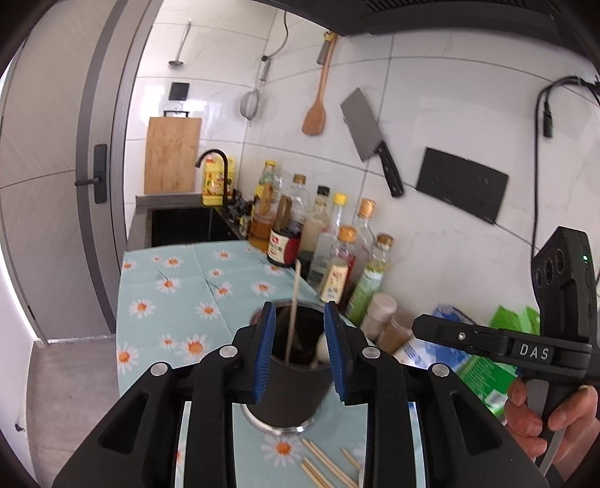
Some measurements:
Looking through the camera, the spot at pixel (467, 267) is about 13.1 in away.
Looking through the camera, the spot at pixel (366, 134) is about 18.2 in away.
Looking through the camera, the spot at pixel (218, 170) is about 39.1 in away.
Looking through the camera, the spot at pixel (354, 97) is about 18.4 in away.
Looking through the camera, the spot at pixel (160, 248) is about 23.9 in away.
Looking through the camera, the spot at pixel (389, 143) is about 17.0 in away.
